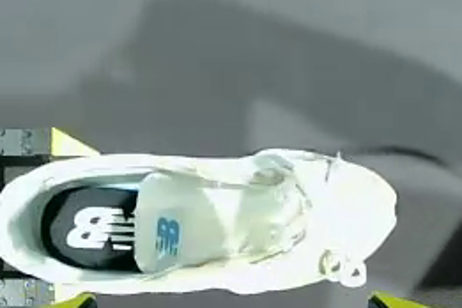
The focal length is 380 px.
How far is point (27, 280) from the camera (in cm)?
22.3
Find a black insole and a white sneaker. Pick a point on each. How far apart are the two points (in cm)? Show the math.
Black insole: at (89, 220), depth ≈ 24.1 cm
White sneaker: at (278, 218), depth ≈ 23.1 cm
Gap across the image ≈ 12.6 cm
Depth gap = 24.1 - 23.1 = 1.0 cm
Straight-line distance = √(gap across the image² + depth gap²) = √(12.6² + 1.0²) = 12.6 cm
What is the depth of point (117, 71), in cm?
29.3
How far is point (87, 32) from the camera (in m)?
0.289
